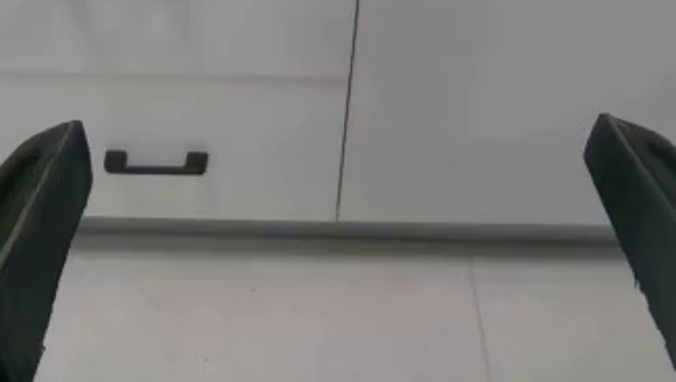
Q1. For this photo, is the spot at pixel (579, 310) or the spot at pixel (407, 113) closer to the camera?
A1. the spot at pixel (407, 113)

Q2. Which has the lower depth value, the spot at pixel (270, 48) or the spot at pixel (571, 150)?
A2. the spot at pixel (270, 48)

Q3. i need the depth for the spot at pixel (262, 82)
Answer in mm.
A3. 583 millimeters

